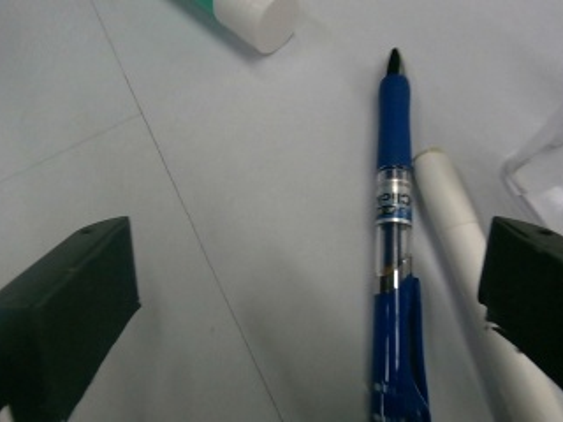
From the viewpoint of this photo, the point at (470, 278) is 11.6 centimetres away.
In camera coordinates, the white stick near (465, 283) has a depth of 11.7 centimetres.
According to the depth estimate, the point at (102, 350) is 7.5 centimetres from the camera.
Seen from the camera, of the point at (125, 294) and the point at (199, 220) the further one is the point at (199, 220).
